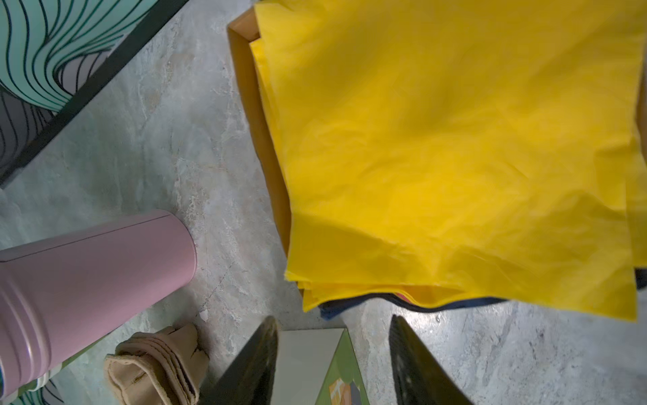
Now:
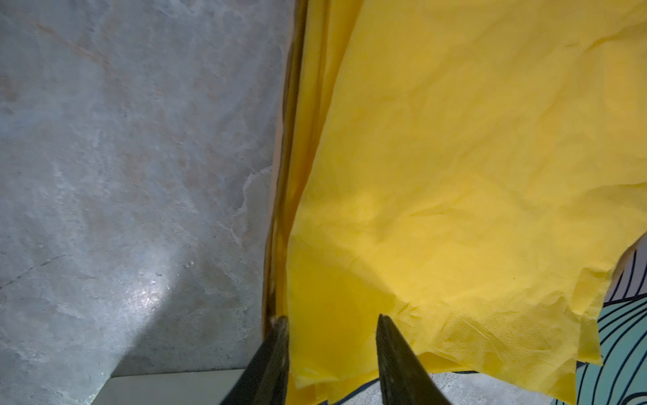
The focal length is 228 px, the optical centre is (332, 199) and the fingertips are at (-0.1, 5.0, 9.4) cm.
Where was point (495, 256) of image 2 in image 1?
[455, 180]
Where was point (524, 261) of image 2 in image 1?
[498, 175]
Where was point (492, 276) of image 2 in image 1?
[466, 199]
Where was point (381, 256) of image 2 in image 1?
[347, 212]
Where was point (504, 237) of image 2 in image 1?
[453, 161]
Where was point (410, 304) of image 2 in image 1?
[399, 245]
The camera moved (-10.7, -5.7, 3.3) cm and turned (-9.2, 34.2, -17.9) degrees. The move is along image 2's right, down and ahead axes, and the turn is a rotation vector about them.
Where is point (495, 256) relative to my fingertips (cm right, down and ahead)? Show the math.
Same point in image 1: (455, 180)
Lens distortion: small
Without the rotation = (455, 180) rotated by (9.2, -34.2, 17.9) degrees = (316, 161)
Shift in x = 316 - 495 = -179 px
Pixels from centre = 316 - 332 = -16 px
Depth = (focal length * move right - pixels from centre * move ahead) / shift = (228 * (-10.7) - (-16) * 3.3) / (-179) = (-2439.6 - (-52.8)) / (-179) = -2386.8 / (-179) = 13.3 cm
Right of the camera ~ 9.5 cm
Down from the camera ~ 3.1 cm
Offset = (right, down, depth) - fingertips = (9.5, 3.1, 13.3) - (-0.1, 5.0, 9.4) = (9.6, -1.9, 3.9) cm
Between the fingers? no
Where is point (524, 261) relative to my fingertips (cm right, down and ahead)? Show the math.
Same point in image 1: (498, 175)
Lens distortion: small
Without the rotation = (498, 175) rotated by (9.2, -34.2, 17.9) degrees = (347, 169)
Shift in x = 347 - 524 = -177 px
Pixels from centre = 347 - 332 = 15 px
Depth = (focal length * move right - pixels from centre * move ahead) / shift = (228 * (-10.7) - 15 * 3.3) / (-177) = (-2439.6 - 49.5) / (-177) = -2489.1 / (-177) = 14.1 cm
Right of the camera ~ 11.8 cm
Down from the camera ~ 3.6 cm
Offset = (right, down, depth) - fingertips = (11.8, 3.6, 14.1) - (-0.1, 5.0, 9.4) = (11.9, -1.4, 4.7) cm
Between the fingers? no
